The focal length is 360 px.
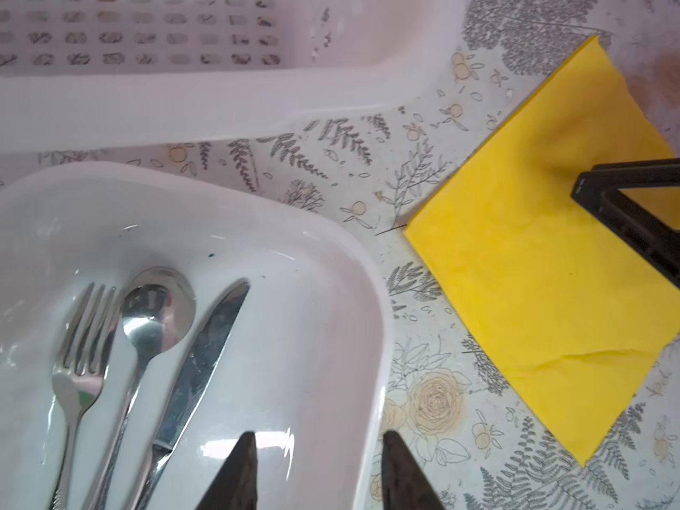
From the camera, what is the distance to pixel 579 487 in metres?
0.269

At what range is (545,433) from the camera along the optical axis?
260mm

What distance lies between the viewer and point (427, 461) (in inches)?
9.28

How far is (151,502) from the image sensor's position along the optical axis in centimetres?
19.0

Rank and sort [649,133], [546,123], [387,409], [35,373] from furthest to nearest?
[649,133] → [546,123] → [387,409] → [35,373]

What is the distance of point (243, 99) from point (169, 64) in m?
0.116

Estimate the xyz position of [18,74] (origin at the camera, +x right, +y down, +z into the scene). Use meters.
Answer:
(-0.160, -0.084, 0.166)

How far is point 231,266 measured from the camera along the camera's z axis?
19.7 centimetres

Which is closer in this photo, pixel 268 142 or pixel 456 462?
pixel 268 142

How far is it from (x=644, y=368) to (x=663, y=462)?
7.4 cm

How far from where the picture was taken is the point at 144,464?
0.188 metres

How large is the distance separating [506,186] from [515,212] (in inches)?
0.69

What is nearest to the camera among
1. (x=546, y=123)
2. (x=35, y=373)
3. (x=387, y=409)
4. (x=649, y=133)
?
(x=35, y=373)

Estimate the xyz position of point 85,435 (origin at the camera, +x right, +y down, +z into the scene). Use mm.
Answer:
(-133, 88, 180)

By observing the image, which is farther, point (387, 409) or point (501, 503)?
point (501, 503)

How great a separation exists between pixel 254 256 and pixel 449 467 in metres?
0.181

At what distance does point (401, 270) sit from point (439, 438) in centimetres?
10.6

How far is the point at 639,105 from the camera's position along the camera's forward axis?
0.890 ft

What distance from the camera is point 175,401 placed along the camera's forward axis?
0.190 m

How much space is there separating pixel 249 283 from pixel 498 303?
0.529 feet

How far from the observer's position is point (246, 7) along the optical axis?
191 mm

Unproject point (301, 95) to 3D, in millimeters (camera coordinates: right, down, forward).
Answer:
(-12, -43, 102)

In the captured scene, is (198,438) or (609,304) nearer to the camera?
(198,438)
